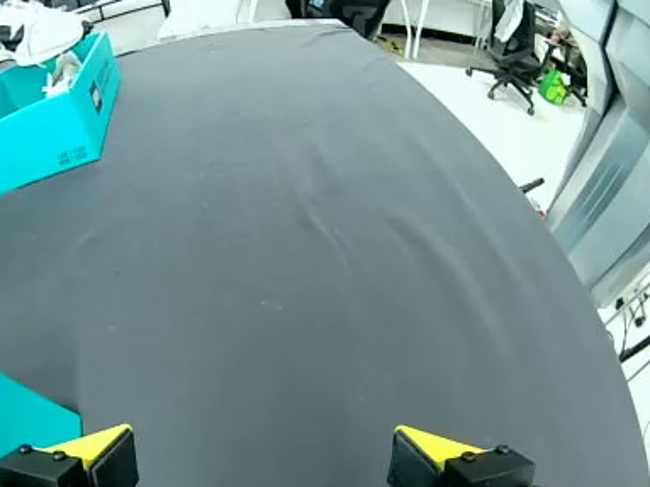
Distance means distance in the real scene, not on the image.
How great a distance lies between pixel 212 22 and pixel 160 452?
326.5 cm

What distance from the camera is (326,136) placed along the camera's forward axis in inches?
21.86

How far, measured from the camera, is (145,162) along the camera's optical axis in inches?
19.26

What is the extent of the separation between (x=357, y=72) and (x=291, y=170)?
0.40 metres

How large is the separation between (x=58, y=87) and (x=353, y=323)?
663 millimetres

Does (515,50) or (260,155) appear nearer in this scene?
(260,155)

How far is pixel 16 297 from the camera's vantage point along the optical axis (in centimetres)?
32.0

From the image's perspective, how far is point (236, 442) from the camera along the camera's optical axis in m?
0.27

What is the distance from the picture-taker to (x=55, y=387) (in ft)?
0.86

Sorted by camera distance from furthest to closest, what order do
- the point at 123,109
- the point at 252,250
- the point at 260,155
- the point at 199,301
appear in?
the point at 123,109, the point at 260,155, the point at 252,250, the point at 199,301

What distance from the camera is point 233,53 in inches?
30.92

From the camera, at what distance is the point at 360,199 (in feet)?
1.54

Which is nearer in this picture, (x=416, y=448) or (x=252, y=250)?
(x=416, y=448)

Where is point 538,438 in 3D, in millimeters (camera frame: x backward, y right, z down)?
(-290, 238, 190)

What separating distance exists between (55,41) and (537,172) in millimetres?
2370

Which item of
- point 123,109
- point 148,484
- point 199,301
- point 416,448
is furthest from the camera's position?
point 123,109

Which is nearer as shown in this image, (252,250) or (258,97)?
(252,250)

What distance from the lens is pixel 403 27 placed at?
3.21 meters

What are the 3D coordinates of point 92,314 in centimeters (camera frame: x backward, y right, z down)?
(-32.3, -24.9, 7.1)

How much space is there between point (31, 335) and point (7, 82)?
0.71 meters

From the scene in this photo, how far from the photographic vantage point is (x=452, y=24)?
326.0 centimetres

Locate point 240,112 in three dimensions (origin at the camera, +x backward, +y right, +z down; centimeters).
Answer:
(-58.8, -13.9, -23.2)

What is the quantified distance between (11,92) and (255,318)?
2.795 feet
